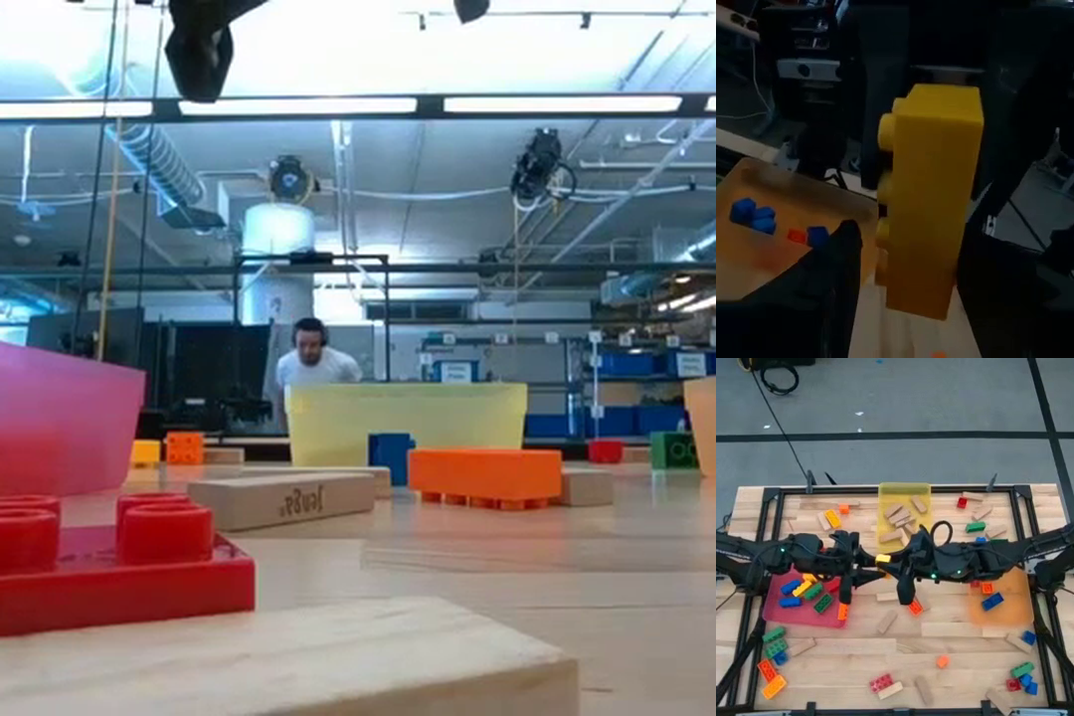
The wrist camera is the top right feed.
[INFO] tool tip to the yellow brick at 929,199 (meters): 0.031
